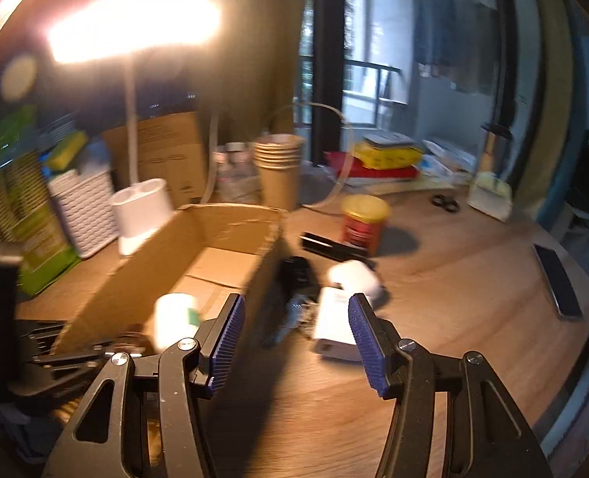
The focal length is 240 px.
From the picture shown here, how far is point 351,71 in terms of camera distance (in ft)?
6.514

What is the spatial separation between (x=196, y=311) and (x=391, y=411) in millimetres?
185

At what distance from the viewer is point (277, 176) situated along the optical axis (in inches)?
13.17

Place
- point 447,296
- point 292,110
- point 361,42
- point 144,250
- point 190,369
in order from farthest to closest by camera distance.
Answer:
point 361,42 > point 292,110 > point 447,296 > point 144,250 > point 190,369

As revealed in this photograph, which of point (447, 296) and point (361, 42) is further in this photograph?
point (361, 42)

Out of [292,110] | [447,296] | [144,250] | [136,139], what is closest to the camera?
[144,250]

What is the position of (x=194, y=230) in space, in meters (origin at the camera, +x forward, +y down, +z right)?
(0.283, -0.010, -0.125)

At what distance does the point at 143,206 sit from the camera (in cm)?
29.7

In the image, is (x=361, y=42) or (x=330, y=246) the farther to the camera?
(x=361, y=42)

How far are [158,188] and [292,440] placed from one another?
1.137ft

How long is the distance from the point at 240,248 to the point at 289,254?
2.37 inches

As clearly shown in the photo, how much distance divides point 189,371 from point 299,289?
0.176 meters

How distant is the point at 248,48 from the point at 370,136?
0.967 ft

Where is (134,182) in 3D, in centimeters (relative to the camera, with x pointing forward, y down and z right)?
(29.9, -8.4, -24.2)

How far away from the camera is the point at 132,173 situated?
0.947 ft

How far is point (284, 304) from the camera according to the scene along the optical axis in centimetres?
24.1

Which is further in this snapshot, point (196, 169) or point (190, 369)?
point (196, 169)

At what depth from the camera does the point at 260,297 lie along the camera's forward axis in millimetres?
215

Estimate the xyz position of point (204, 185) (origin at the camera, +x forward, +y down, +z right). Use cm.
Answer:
(36.3, -8.6, -14.4)

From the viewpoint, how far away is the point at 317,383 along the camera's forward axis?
0.568 ft

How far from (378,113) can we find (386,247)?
88.06 inches

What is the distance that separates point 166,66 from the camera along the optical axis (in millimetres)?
299

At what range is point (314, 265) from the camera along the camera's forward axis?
0.286 m
